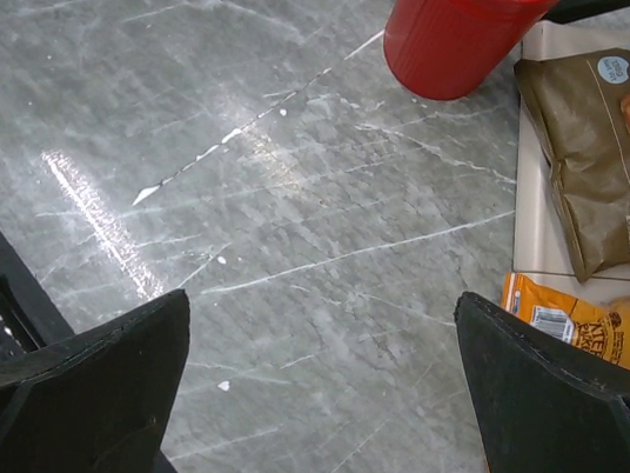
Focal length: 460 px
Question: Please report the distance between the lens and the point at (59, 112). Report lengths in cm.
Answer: Depth: 41.4 centimeters.

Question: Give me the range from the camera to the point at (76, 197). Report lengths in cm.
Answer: 40.7 centimeters, roughly.

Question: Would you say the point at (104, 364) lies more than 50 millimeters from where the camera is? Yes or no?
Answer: yes

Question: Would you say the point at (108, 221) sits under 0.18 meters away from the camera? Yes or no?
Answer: no

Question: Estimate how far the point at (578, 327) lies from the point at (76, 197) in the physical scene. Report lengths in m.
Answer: Just about 0.426 meters.

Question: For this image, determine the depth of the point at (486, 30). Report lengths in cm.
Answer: Around 30.9 centimeters.

